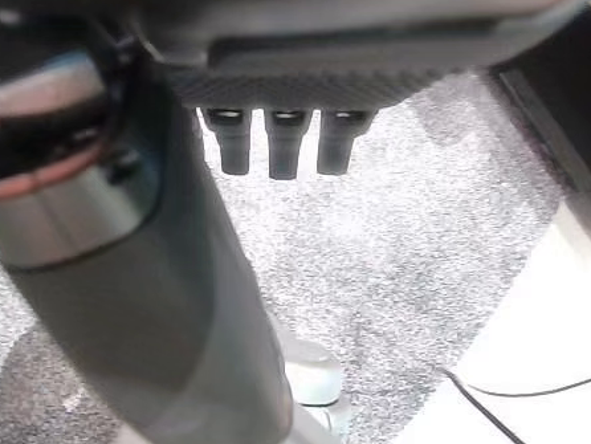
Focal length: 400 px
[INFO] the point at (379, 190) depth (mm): 599
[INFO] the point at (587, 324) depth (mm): 690
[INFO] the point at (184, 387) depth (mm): 69
